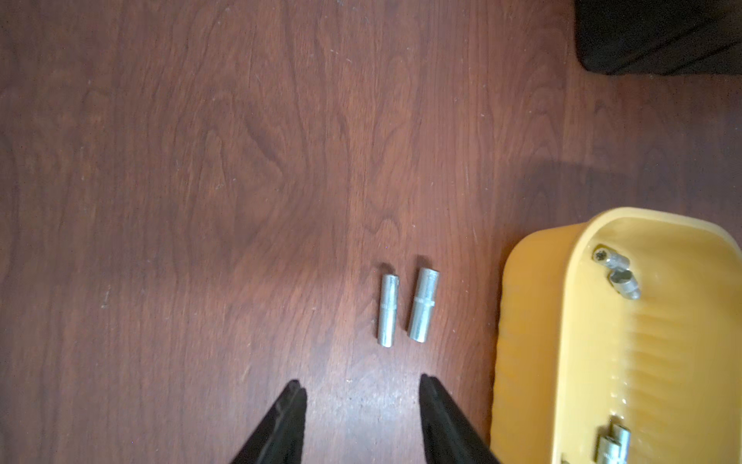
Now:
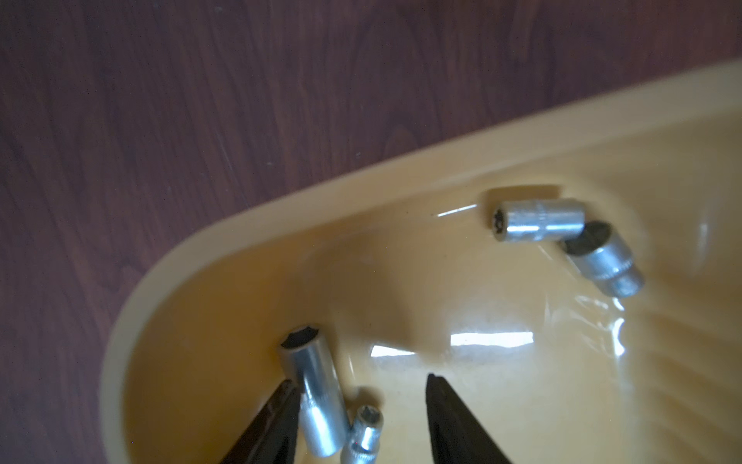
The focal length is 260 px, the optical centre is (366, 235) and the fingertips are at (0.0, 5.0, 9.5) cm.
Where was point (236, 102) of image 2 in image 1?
[481, 153]
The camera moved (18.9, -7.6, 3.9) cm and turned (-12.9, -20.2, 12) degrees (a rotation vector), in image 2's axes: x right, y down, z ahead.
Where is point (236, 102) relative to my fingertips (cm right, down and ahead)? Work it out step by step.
Match in image 1: (481, 153)
Lens distortion: small
With the camera's turn undone = (481, 153) rotated by (12.9, 20.2, -12) degrees = (607, 1)
Parallax in x = 607 - 236 = 371 px
Pixels from centre = 607 - 366 = 241 px
Depth = (focal length * move right - pixels from centre * move ahead) / parallax = (260 * 18.9 - 241 * 3.9) / 371 = (4914 - 939.9) / 371 = 3974.1 / 371 = 10.7 cm
Right of the camera ~ -5.4 cm
Down from the camera ~ -5.1 cm
From the fingertips = (right, down, depth) - fingertips = (-5.4, -5.1, 10.7) - (0.0, 5.0, 9.5) = (-5.4, -10.1, 1.2) cm
Is that point where the fingertips would close? no
